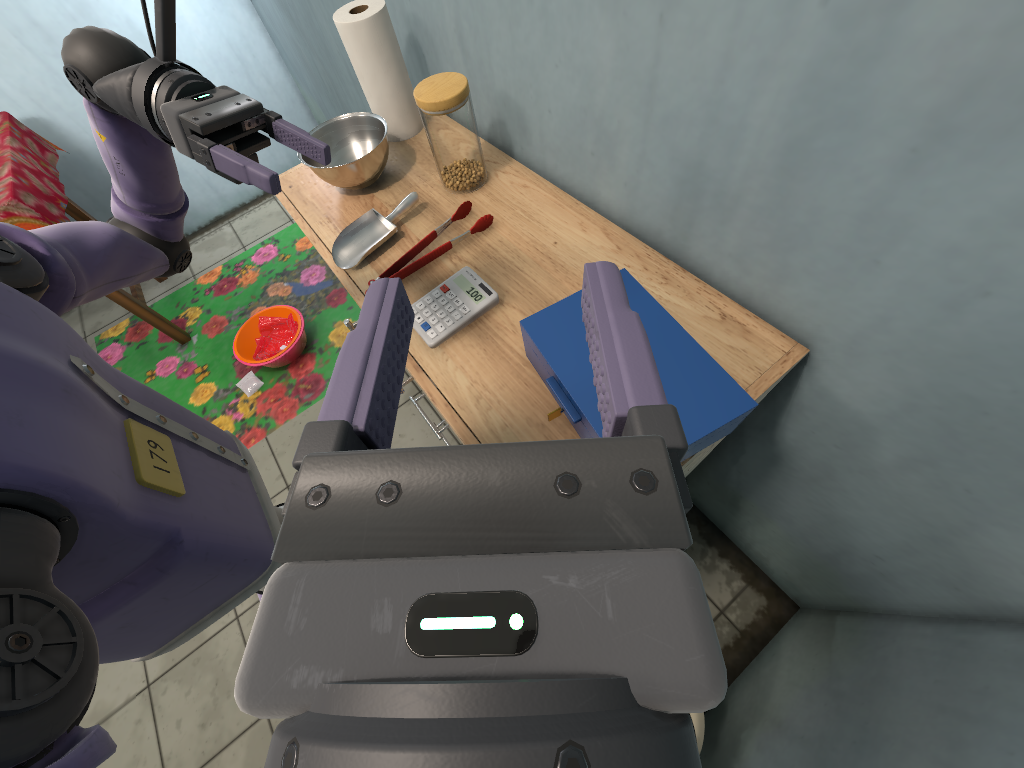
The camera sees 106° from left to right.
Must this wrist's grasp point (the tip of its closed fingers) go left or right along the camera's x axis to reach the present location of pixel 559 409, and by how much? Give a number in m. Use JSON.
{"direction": "right", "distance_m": 0.067}

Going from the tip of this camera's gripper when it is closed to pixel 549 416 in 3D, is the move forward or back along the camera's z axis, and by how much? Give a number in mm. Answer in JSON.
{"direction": "forward", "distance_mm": 375}

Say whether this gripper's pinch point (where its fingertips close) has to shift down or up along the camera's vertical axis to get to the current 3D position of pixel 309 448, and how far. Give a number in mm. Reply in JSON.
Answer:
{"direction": "down", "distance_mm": 45}

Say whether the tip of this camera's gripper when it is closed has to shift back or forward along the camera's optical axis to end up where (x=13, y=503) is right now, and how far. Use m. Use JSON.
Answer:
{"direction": "forward", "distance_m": 0.068}

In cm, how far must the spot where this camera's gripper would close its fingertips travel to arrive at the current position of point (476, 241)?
66.7

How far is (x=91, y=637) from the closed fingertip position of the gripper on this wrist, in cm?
26.7

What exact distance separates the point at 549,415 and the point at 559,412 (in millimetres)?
17

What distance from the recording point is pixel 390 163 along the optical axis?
91.1 cm

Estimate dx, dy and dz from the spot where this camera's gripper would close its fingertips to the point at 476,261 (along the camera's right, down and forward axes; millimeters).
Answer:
(-60, -197, 592)

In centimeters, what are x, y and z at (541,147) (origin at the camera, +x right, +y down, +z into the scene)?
(5.8, -46.3, 75.4)

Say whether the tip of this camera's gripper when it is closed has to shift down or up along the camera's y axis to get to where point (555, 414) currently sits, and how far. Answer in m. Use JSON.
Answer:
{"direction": "down", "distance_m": 0.071}

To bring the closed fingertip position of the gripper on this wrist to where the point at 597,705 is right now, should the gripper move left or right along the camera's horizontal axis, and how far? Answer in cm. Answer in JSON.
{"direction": "right", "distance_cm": 1.6}

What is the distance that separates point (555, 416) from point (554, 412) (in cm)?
1.4

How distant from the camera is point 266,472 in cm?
149.1

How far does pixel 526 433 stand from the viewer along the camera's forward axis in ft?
1.784

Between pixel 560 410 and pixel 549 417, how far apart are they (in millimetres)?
17

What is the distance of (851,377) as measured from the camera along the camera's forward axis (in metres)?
0.521

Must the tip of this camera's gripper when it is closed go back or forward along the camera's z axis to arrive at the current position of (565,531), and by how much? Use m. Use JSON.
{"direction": "back", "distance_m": 0.064}

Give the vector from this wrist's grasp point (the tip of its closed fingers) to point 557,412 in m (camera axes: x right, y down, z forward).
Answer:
(0.065, 0.068, 0.378)

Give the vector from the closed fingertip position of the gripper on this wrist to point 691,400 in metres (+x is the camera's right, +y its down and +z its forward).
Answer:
(0.211, 0.050, 0.313)
